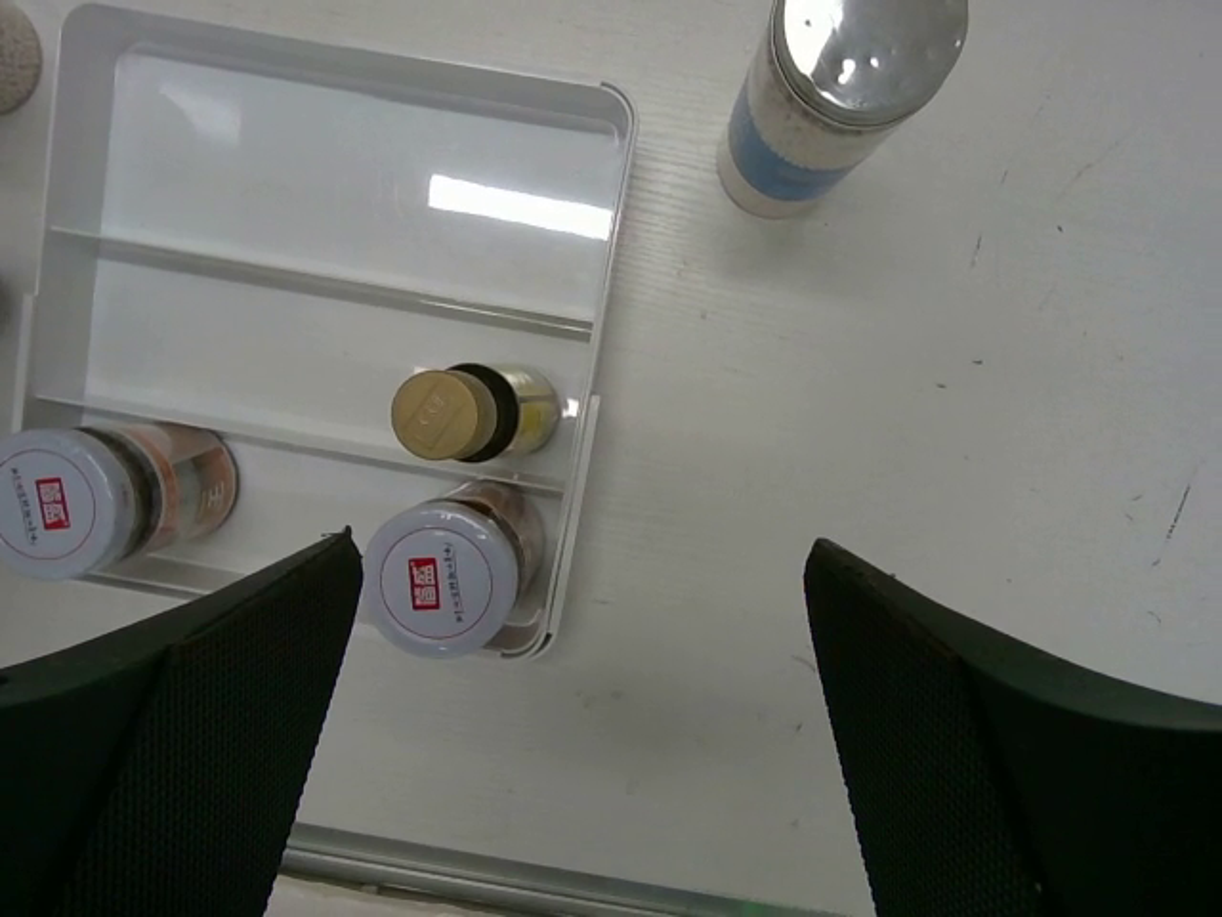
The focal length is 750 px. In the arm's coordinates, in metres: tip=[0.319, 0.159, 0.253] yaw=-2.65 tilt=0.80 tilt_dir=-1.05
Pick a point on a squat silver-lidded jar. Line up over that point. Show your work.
Squat silver-lidded jar: pixel (842, 67)
Spot straight below the gripper: (615, 461)
Error right in the picture ≈ 0.074 m
Error up in the picture ≈ 0.133 m
Picture right, in the arm's axes = (cos(yaw), sin(yaw)) = (cos(-2.65), sin(-2.65)) = (-0.882, -0.472)
Picture up, in the arm's axes = (-sin(yaw), cos(yaw)) = (0.472, -0.882)
Move = error right × picture right + error up × picture up = 0.074 × (-0.882, -0.472) + 0.133 × (0.472, -0.882) = (-0.002, -0.152) m
New position = tip + move = (0.319, 0.159) + (-0.002, -0.152) = (0.317, 0.007) m
Length of the move = √((-0.002)² + (-0.152)²) = 0.152 m
Lined up before moving (within 0.02 m)? 0.152 ≥ 0.02, so no
